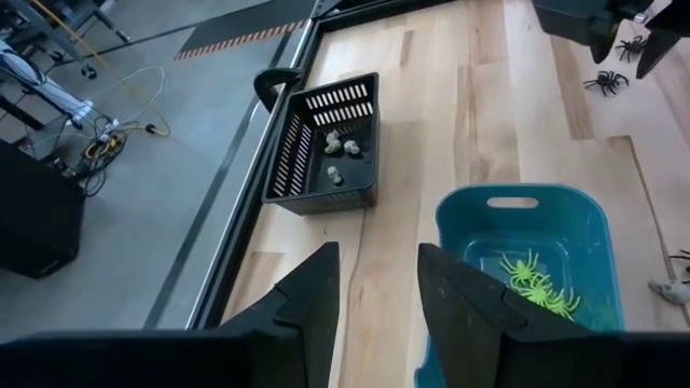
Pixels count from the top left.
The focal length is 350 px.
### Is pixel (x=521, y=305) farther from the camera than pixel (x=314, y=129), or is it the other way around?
Pixel (x=314, y=129)

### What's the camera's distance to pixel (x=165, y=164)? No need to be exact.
Approximately 209 cm

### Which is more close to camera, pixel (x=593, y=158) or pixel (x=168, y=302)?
Pixel (x=593, y=158)

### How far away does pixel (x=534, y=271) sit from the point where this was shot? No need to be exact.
Approximately 26 cm

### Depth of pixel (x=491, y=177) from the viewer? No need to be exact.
Approximately 32 cm

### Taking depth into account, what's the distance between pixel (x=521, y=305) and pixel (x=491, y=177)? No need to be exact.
Approximately 27 cm

